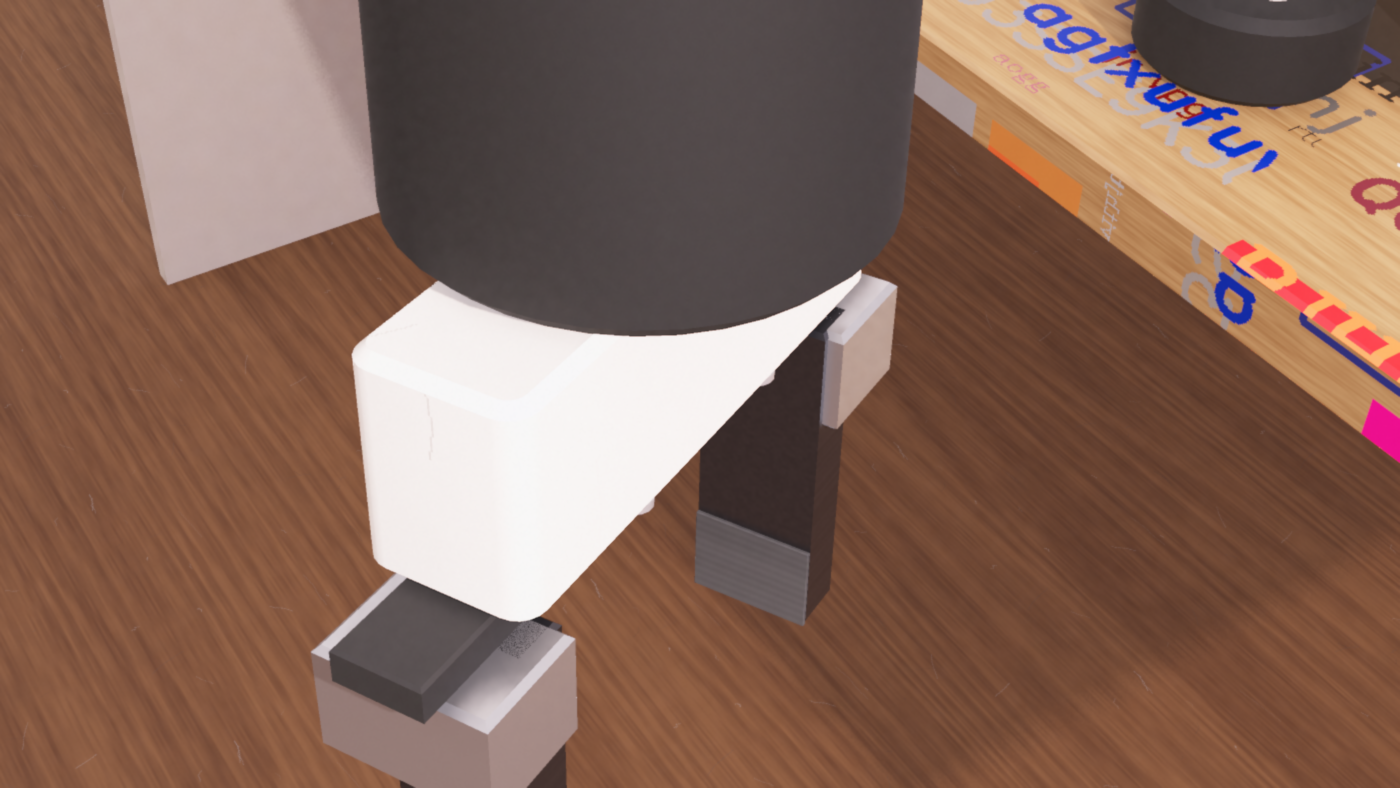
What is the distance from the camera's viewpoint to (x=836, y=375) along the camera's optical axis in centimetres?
30.6

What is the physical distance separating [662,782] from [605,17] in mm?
1342

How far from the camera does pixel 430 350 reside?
0.23 meters

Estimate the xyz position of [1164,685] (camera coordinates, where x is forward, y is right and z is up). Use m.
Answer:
(1.583, 0.378, -0.237)

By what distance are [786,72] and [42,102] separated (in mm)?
2136

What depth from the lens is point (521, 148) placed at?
0.704 feet

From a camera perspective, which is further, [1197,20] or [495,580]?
[1197,20]

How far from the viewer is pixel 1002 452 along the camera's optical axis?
1.79 metres

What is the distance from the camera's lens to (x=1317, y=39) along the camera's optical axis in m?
0.67

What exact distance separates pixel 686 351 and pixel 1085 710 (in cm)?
137.1

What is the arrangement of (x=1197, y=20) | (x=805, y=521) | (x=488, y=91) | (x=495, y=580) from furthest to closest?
(x=1197, y=20)
(x=805, y=521)
(x=495, y=580)
(x=488, y=91)

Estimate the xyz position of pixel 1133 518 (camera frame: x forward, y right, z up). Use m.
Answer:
(1.726, 0.385, -0.111)

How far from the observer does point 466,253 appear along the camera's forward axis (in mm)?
228

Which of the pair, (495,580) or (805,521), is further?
(805,521)

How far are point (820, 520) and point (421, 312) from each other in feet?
0.37

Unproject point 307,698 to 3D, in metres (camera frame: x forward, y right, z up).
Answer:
(1.556, -0.314, -0.244)

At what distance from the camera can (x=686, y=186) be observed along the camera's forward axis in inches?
8.48

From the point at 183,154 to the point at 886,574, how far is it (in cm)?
78.8

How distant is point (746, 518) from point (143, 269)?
173.8cm

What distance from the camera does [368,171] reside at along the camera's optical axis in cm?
200.7

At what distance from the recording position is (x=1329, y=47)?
0.67 m

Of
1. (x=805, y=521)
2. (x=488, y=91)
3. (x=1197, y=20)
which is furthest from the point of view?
(x=1197, y=20)

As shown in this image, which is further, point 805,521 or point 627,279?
point 805,521
